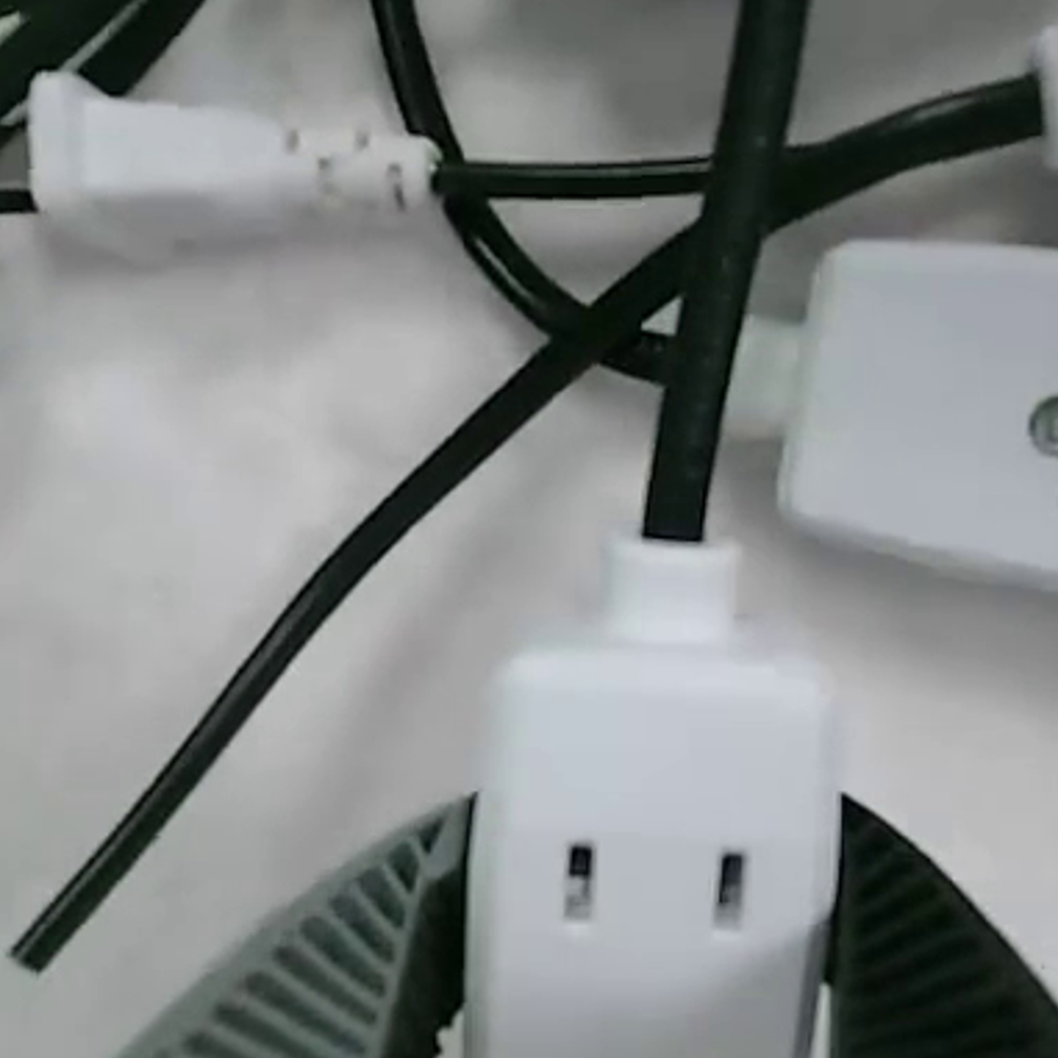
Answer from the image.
(1) For the loose two-prong plug located at [195, 156] and the white outlet socket located at [651, 978], whose distance to the camera is larger?
Solution: The loose two-prong plug
(2) What's your best estimate of how long the loose two-prong plug located at [195, 156] is?
Solution: 3.8 centimeters
